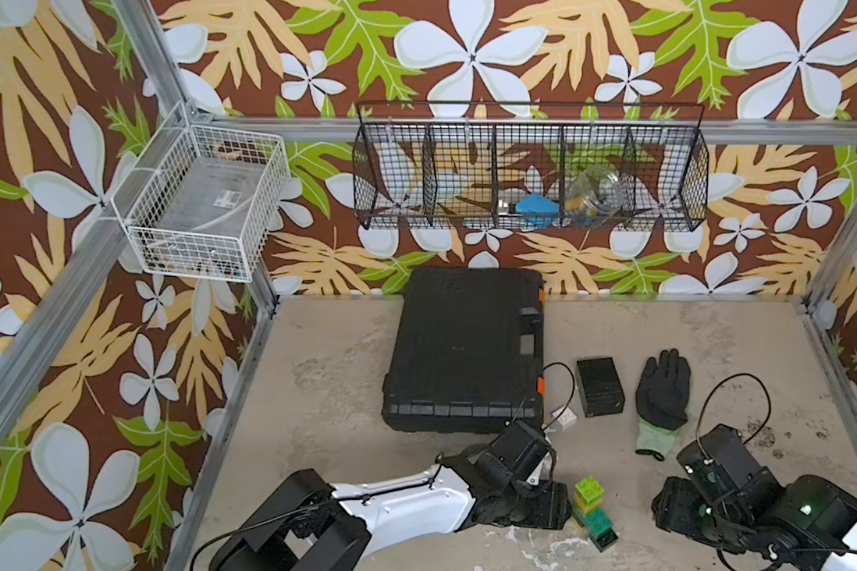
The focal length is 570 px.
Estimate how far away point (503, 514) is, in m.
0.75
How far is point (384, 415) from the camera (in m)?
0.98
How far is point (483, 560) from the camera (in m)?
0.87
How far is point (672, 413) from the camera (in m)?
1.02
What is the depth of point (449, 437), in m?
1.00
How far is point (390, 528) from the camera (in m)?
0.56
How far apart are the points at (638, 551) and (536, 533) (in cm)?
16.0
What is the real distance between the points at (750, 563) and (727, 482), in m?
0.39
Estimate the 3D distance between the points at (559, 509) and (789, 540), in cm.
34.5
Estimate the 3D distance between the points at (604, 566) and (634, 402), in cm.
30.8
